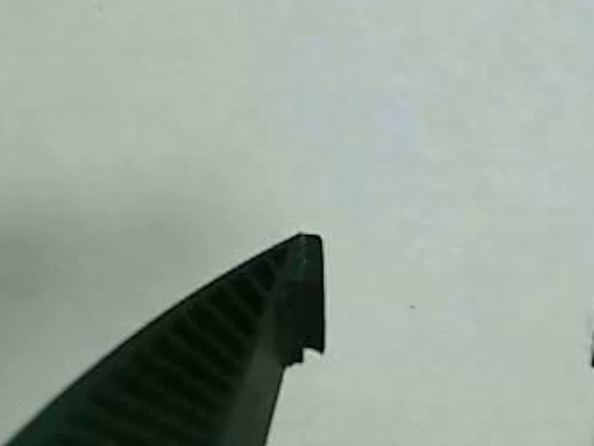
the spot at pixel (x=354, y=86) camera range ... 7 inches
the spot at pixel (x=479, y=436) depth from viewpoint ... 8 inches
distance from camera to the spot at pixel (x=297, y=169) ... 7 inches
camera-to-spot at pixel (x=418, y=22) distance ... 7 inches
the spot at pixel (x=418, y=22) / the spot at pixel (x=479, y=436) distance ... 4 inches
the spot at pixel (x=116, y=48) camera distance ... 7 inches
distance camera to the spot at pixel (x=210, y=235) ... 7 inches
